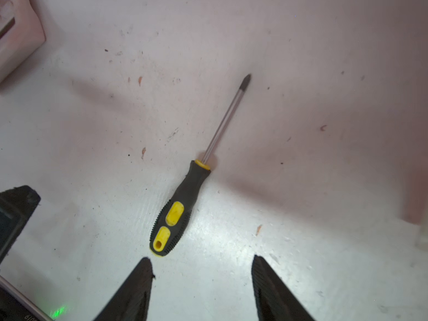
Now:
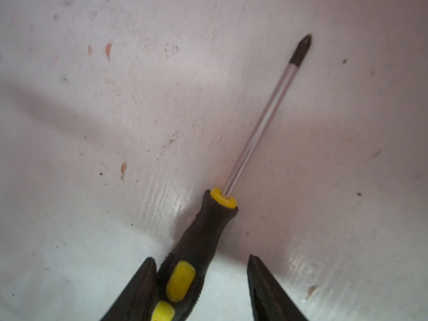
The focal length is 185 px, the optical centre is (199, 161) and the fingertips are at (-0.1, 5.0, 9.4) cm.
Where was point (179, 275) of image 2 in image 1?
[174, 209]
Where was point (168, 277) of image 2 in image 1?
[167, 211]
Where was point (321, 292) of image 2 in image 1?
[264, 229]
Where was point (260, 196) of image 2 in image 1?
[225, 165]
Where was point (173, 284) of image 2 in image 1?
[170, 215]
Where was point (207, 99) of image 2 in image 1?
[196, 108]
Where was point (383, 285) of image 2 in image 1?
[300, 222]
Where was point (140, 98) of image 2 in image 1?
[157, 108]
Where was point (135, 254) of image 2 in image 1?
[147, 210]
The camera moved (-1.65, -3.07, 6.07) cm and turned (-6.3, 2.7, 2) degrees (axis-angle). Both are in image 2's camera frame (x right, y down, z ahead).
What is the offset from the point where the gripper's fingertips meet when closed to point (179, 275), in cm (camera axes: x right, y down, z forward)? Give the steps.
Same point in image 1: (174, 209)
Lens distortion: small
With the camera's turn undone = (174, 209) rotated by (6.3, -2.7, -2) degrees = (167, 189)
Shift in y = 189 − 275 = -86 px
Pixels from centre = 189 − 161 = 28 px
Depth = (focal length × move down − pixels from centre × move ahead) ÷ shift = (185 × (-3.07) − 28 × 6.07) ÷ (-86) = (-567.95 − 169.96) ÷ (-86) = -737.91 ÷ (-86) = 8.6 cm
Right of the camera ≈ -0.9 cm
Down from the camera ≈ 4.9 cm
Offset = (right, down, depth) − fingertips = (-0.9, 4.9, 8.6) − (-0.1, 5.0, 9.4) = (-0.8, -0.1, -0.8) cm
Between the fingers? yes
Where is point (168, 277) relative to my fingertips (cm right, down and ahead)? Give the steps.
Same point in image 1: (167, 211)
Lens distortion: small
With the camera's turn undone = (167, 211) rotated by (6.3, -2.7, -2) degrees = (160, 191)
Shift in y = 191 − 277 = -86 px
Pixels from centre = 191 − 161 = 30 px
Depth = (focal length × move down − pixels from centre × move ahead) ÷ shift = (185 × (-3.07) − 30 × 6.07) ÷ (-86) = (-567.95 − 182.1) ÷ (-86) = -750.05 ÷ (-86) = 8.7 cm
Right of the camera ≈ -1.4 cm
Down from the camera ≈ 5.1 cm
Offset = (right, down, depth) − fingertips = (-1.4, 5.1, 8.7) − (-0.1, 5.0, 9.4) = (-1.3, 0.1, -0.7) cm
Between the fingers? yes
